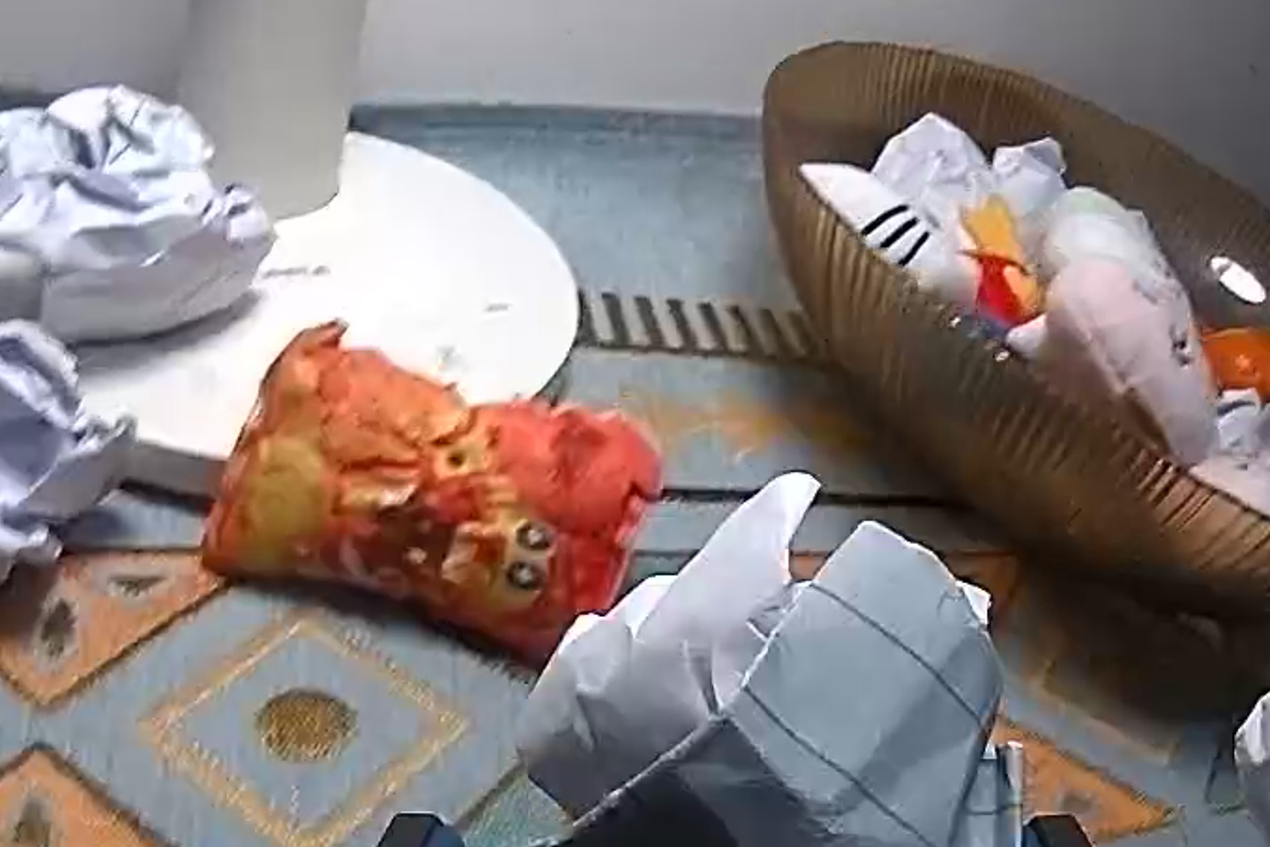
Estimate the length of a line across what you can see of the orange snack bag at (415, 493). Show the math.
True span: about 8.2 cm
Edges: (238, 437), (627, 560)
Span in pixels = sqrt((627 - 238)^2 + (560 - 437)^2) = 408 px
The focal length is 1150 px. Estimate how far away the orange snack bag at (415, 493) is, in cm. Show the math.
Distance from the camera = focal length * true span / span in pixels = 1150 * 8.2 / 408 = 23.1 cm
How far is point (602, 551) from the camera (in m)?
0.226
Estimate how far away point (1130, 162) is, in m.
0.431
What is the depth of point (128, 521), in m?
0.220
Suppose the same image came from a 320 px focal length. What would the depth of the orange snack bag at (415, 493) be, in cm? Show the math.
Distance from the camera = focal length * true span / span in pixels = 320 * 8.2 / 408 = 6.4 cm
